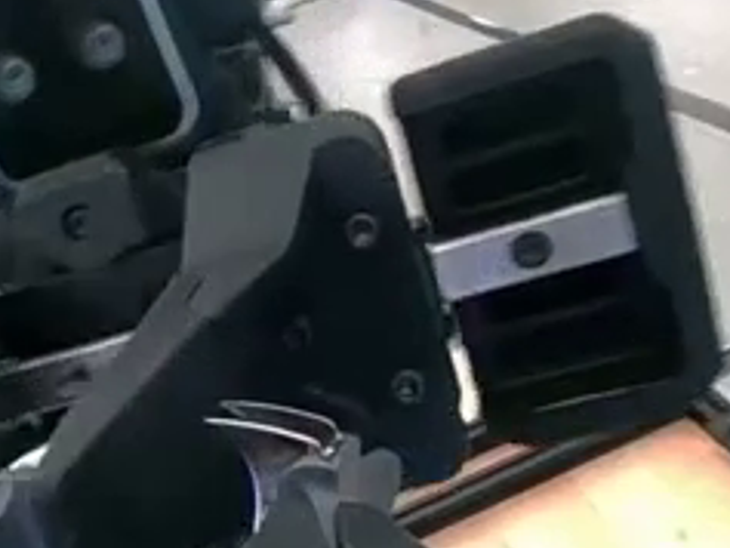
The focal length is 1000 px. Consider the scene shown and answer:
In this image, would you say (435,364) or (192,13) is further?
(192,13)

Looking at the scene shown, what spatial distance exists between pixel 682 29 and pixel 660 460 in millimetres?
3194

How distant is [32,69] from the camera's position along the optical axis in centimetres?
19.0

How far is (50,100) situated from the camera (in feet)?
0.632

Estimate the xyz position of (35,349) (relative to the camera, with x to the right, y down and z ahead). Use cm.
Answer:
(-6.4, 1.4, 18.6)

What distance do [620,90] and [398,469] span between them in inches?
2.68

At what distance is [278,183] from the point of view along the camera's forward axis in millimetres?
153

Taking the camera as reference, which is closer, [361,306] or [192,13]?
[361,306]

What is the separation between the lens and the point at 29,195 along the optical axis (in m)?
0.188

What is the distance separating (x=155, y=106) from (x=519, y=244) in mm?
76

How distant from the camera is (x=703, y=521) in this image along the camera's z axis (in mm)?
672

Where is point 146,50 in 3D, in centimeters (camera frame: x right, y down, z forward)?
(-4.2, -4.2, 19.0)

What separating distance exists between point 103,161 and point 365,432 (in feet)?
0.252

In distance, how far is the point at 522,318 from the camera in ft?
0.586

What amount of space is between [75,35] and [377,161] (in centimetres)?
7.0

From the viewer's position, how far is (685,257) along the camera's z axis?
0.166 metres

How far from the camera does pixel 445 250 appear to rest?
168mm

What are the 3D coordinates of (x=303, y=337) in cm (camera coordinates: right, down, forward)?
(-1.0, 1.0, 15.5)

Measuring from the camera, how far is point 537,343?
179 mm
